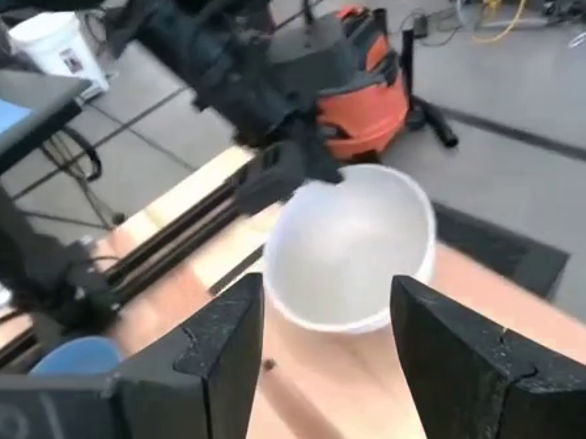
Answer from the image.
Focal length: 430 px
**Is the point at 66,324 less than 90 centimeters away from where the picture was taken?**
yes

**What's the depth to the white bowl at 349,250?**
around 42.7 centimeters

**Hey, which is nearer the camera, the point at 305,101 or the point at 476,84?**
the point at 305,101

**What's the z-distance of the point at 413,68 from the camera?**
around 229.6 centimeters

